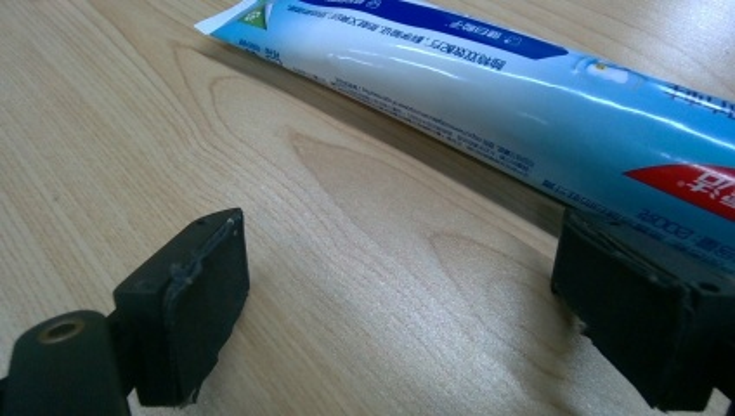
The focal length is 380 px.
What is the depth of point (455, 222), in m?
0.112
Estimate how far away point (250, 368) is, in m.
0.093
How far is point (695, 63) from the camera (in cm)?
14.4
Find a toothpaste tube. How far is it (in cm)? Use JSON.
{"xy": [609, 136], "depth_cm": 8.9}
